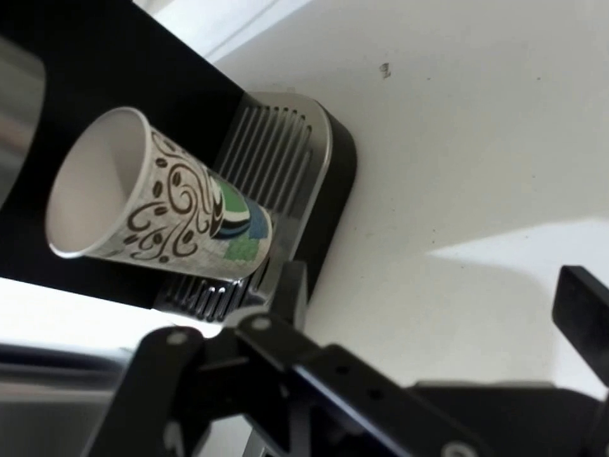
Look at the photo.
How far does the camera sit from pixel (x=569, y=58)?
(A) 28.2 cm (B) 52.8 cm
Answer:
A
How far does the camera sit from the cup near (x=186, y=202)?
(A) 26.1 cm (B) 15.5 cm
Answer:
A
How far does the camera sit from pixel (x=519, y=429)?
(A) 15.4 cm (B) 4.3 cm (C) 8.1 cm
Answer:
C
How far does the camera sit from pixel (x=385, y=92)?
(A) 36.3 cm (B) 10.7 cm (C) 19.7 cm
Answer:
A
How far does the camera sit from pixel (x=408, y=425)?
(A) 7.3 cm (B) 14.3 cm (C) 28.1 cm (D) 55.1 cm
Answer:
A
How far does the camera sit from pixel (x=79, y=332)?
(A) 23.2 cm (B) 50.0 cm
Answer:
B
